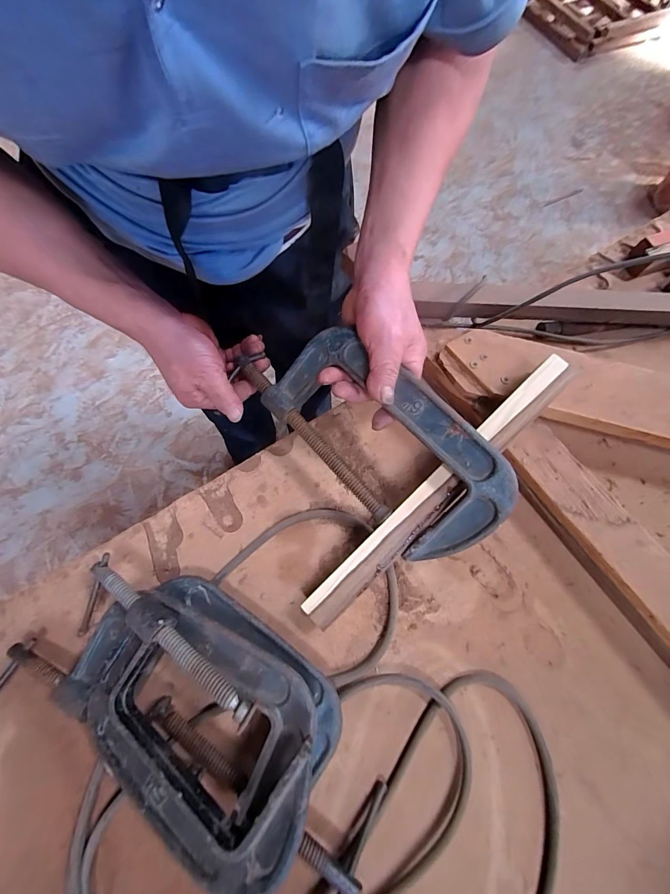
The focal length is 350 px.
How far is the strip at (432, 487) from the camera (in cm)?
32.2
